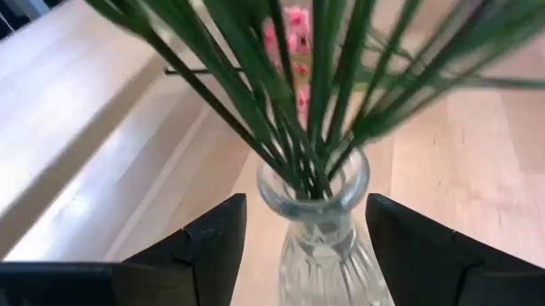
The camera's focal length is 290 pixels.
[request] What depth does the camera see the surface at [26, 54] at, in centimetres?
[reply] About 20.1 centimetres from the camera.
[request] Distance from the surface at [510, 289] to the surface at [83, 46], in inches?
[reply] Around 9.3 inches, point to point.
